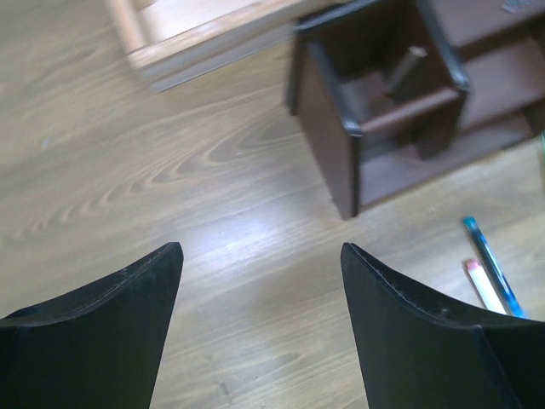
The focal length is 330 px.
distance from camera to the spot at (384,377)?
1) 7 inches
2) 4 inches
2

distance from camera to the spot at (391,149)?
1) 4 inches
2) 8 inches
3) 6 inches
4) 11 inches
4

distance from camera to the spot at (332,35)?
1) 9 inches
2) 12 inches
1

